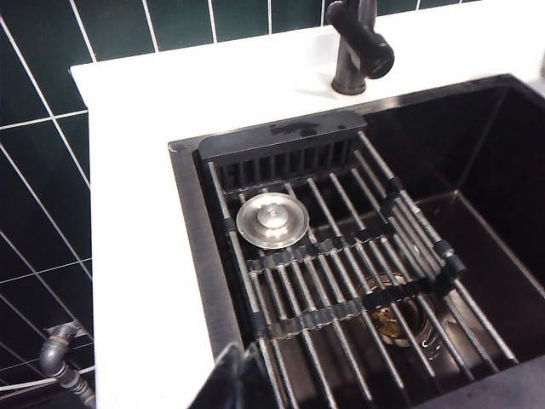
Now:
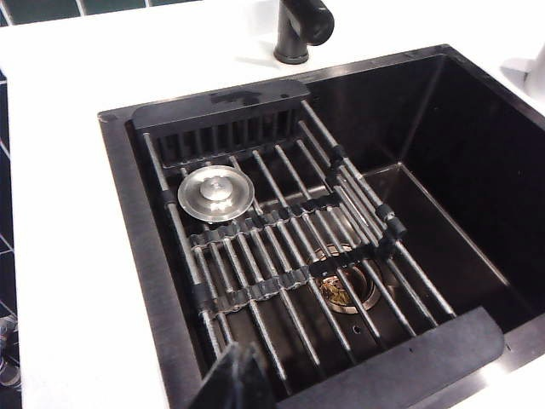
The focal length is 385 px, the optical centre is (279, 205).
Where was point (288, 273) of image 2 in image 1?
[341, 304]
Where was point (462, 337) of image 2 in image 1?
[524, 386]
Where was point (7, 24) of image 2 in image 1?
[92, 60]
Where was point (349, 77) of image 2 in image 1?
[406, 108]
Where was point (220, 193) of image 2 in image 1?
[276, 221]
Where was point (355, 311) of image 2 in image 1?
[407, 345]
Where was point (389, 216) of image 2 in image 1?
[448, 253]
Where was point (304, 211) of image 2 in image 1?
[358, 241]
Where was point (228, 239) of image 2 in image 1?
[282, 265]
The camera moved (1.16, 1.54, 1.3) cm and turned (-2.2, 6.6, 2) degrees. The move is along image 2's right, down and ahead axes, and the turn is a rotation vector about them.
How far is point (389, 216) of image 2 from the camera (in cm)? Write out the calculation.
Match in image 1: (448, 253)
Lens distortion: small
With the camera's turn undone = (448, 253) rotated by (2.2, -6.6, -2) degrees = (398, 231)
Shift in y = 231 − 216 = 15 px
Pixels from centre = 231 − 205 = 26 px
Depth = (focal length × move down − pixels from centre × move ahead) / shift = (385 × 1.54 − 26 × 1.3) / 15 = (592.9 − 33.8) / 15 = 559.1 / 15 = 37.3 cm
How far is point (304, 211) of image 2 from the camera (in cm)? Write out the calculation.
Match in image 1: (358, 241)
Lens distortion: small
With the camera's turn undone = (358, 241) rotated by (2.2, -6.6, -2) degrees = (313, 224)
Shift in y = 224 − 211 = 13 px
Pixels from centre = 224 − 205 = 19 px
Depth = (focal length × move down − pixels from centre × move ahead) / shift = (385 × 1.54 − 19 × 1.3) / 13 = (592.9 − 24.7) / 13 = 568.2 / 13 = 43.7 cm
